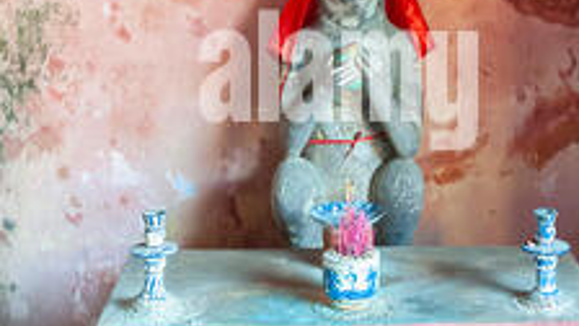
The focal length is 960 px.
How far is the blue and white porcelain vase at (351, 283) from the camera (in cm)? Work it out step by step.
Opposite edges: (348, 255), (348, 311)
Real span ≈ 14.7 cm
Span in the image = 311 - 255 = 56 px
Distance = focal length * real span / span in the image = 960 * 14.7 / 56 = 252.0 cm
